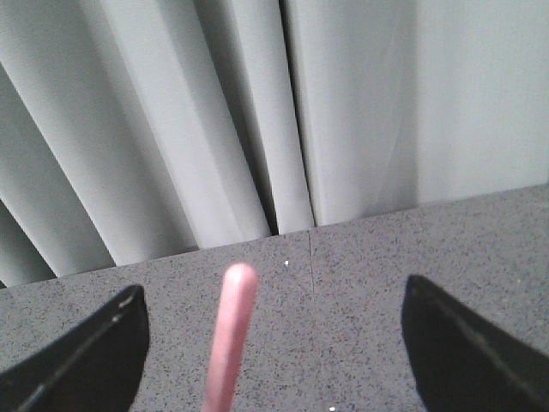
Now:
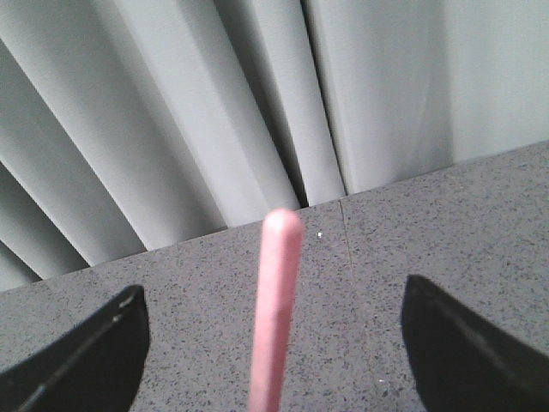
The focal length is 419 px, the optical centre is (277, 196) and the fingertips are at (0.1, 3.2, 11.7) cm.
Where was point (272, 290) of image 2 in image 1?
[227, 330]
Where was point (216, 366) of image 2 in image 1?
[175, 386]
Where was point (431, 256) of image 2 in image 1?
[388, 292]
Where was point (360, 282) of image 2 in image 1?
[320, 313]
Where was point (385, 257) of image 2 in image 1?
[345, 290]
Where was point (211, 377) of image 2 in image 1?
[169, 397]
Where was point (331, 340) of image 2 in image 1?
[288, 367]
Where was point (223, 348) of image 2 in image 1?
[183, 369]
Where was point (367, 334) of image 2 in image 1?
[322, 363]
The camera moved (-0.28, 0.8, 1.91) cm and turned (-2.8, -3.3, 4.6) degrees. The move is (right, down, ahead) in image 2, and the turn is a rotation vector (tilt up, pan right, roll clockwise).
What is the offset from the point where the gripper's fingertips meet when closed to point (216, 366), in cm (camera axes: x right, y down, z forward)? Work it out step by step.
In image 1: (175, 386)
Lens distortion: small
Without the rotation = (175, 386) rotated by (2.8, 3.3, -4.6) degrees = (216, 366)
Parallax in x = 216 - 216 = 0 px, too small to triangulate
Depth by eye ≈ 32.5 cm
Right of the camera ≈ -4.7 cm
Down from the camera ≈ 13.0 cm
From the fingertips = (right, down, depth) - fingertips = (-4.7, 13.0, 32.5) - (0.1, 3.2, 11.7) = (-4.8, 9.8, 20.8) cm
If I closed now, would that point be between the fingertips? no
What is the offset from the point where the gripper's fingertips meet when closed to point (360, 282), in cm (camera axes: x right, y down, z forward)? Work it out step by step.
In image 1: (320, 313)
Lens distortion: small
Without the rotation = (320, 313) rotated by (2.8, 3.3, -4.6) degrees = (352, 287)
Parallax in x = 352 - 360 = -8 px, too small to triangulate
Depth by eye ≈ 34.3 cm
Right of the camera = (x - centre x) · depth / focal length = (360 - 277) · 34.3 / 419 = 6.8 cm
Down from the camera = (y - centre y) · depth / focal length = (282 - 196) · 34.3 / 419 = 7.0 cm
From the fingertips = (right, down, depth) - fingertips = (6.8, 7.0, 34.3) - (0.1, 3.2, 11.7) = (6.7, 3.8, 22.6) cm
If I closed now, would that point be between the fingertips? no
